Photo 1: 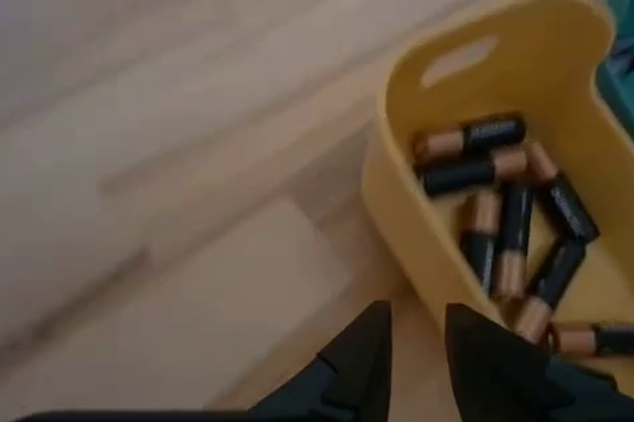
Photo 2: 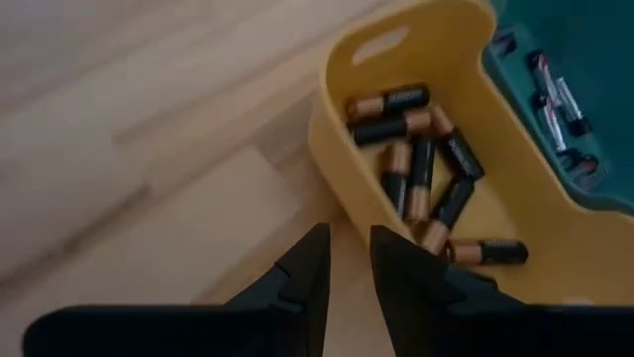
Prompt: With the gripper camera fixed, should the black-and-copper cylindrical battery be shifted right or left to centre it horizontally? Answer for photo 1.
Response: left

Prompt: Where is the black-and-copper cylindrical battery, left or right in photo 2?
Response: right

